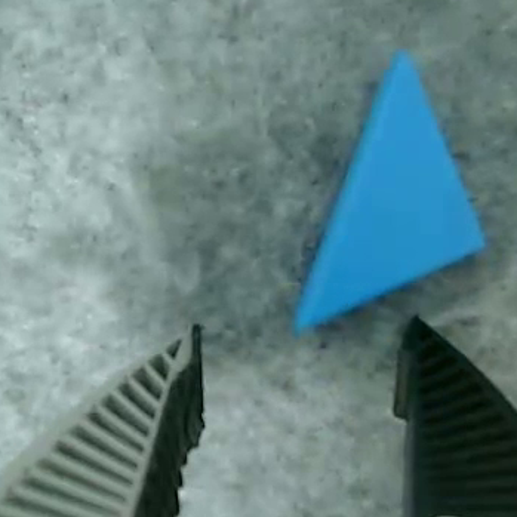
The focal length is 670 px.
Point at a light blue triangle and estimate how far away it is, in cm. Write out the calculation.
Position in the image: (396, 200)
Opposite edges: (340, 187), (483, 242)
Apparent span = sqrt((483 - 340)^2 + (242 - 187)^2) = 153 px
Real span: about 2.5 cm
Distance from the camera = focal length * real span / apparent span = 670 * 2.5 / 153 = 10.9 cm
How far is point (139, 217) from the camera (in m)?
0.12
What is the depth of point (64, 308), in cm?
11.9
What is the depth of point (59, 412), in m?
0.12
